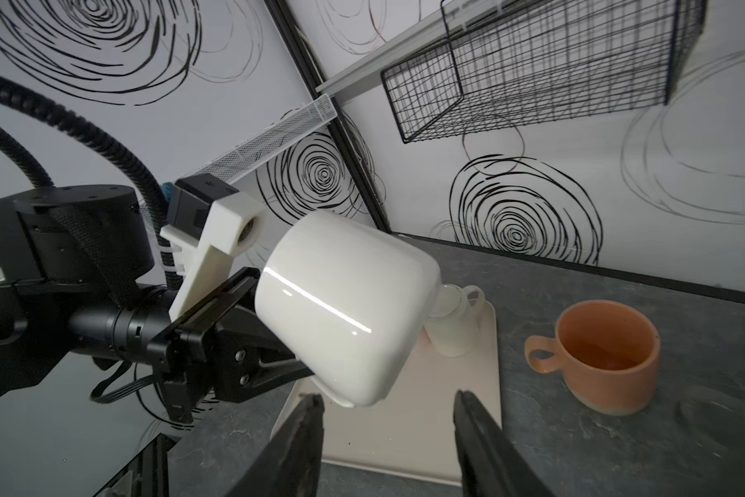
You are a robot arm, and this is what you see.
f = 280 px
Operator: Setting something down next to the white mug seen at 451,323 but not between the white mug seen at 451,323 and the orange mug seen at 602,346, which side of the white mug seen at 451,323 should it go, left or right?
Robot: left
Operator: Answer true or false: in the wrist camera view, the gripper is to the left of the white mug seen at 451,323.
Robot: true
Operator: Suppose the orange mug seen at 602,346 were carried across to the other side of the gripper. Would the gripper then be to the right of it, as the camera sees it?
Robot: yes
